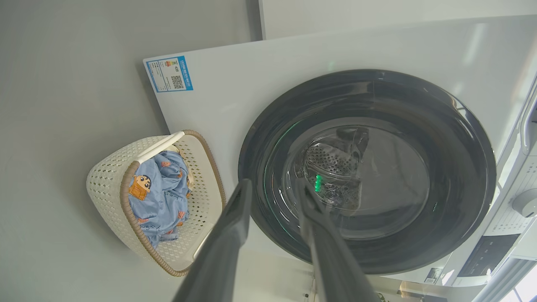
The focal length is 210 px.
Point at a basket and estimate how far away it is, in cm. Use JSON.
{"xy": [110, 175], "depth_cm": 32.6}
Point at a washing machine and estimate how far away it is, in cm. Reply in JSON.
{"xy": [381, 112], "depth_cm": 36.4}
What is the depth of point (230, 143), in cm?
48.3
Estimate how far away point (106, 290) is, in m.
0.411
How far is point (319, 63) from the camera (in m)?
0.343
